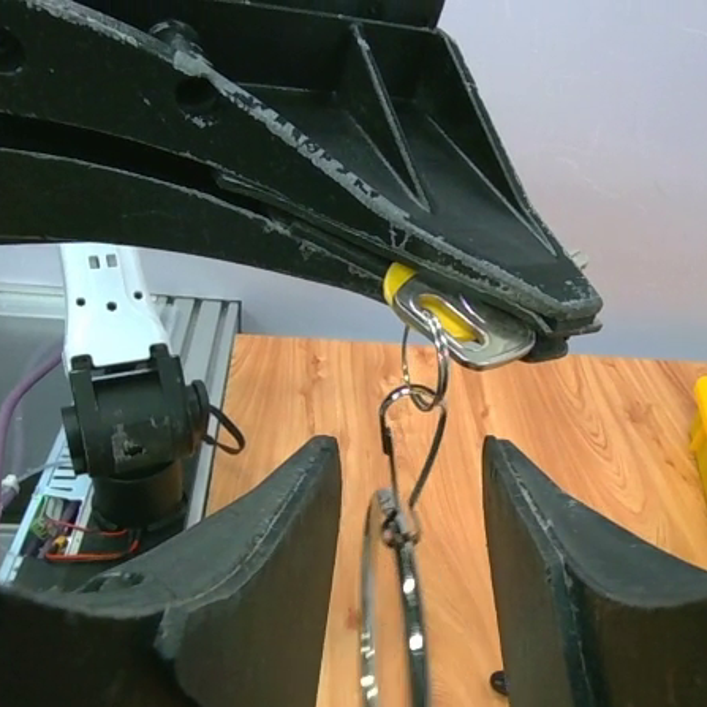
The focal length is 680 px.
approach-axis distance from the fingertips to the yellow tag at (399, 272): 16mm
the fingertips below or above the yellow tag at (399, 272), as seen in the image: below
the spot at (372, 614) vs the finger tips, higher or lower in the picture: lower
